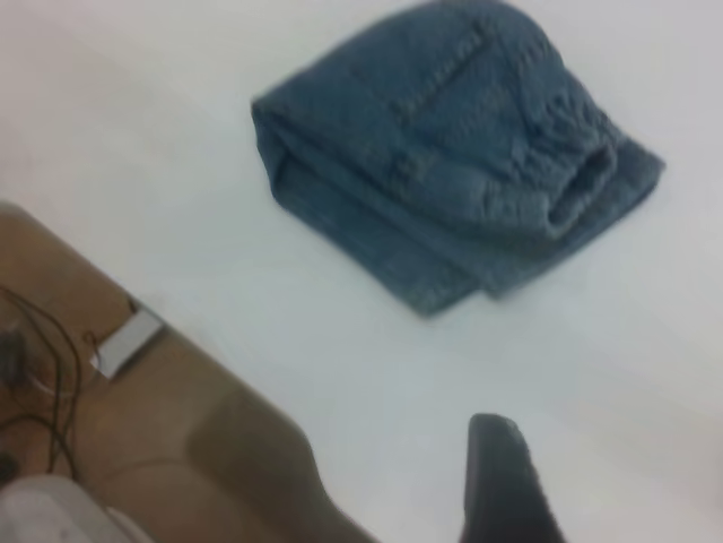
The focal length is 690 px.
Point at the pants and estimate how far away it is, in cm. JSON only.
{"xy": [453, 147], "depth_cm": 55.1}
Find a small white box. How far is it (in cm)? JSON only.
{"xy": [123, 339], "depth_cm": 50.6}
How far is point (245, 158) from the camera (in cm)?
58.1
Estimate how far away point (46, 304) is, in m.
0.528
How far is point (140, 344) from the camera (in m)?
0.504
